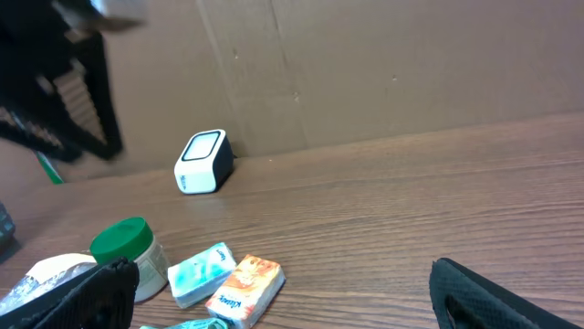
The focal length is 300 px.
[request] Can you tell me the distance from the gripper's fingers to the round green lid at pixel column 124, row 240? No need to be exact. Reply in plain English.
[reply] 31 cm from the fingertips.
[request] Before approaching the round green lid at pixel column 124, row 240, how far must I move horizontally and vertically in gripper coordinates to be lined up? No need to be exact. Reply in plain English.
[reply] It's 19 cm to the left and 15 cm down in the gripper's frame.
